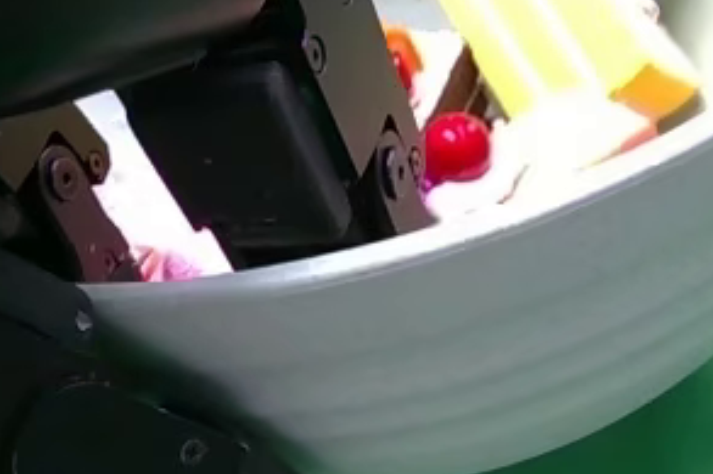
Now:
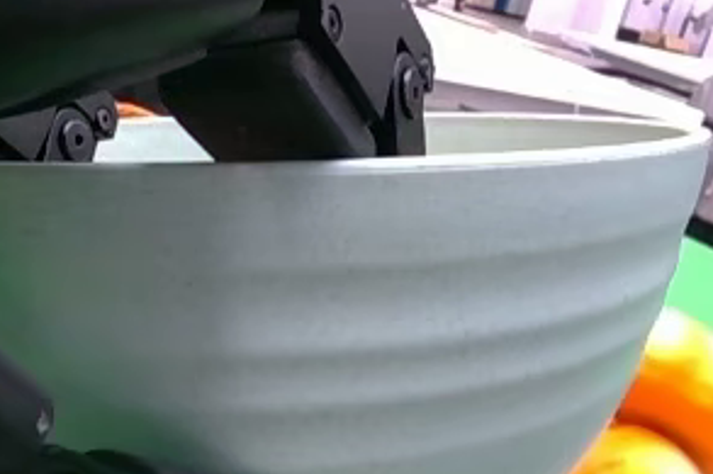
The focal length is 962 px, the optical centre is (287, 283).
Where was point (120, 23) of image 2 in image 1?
on the gripper
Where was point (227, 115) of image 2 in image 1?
on the gripper
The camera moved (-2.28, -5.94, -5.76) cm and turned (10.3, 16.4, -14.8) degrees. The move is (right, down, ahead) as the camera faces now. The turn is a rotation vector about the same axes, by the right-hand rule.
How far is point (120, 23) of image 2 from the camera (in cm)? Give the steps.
In image 1: it moves with the camera, so can't triangulate
Depth by eye ~ 6.8 cm
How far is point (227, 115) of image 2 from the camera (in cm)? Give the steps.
In image 1: it moves with the camera, so can't triangulate
Depth by eye ~ 10.3 cm
